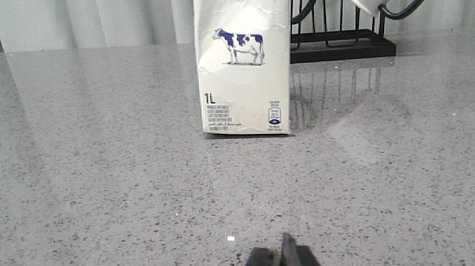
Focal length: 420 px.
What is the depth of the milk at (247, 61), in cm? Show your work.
Physical size ~ 7.2 cm
Edges: (195, 61), (289, 61)
Size in the image = 289 - 195 = 94 px
Depth = focal length * physical size / size in the image = 420 * 7.2 / 94 = 32.2 cm
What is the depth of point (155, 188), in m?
0.290
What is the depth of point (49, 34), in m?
0.716
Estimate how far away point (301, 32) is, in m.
0.706
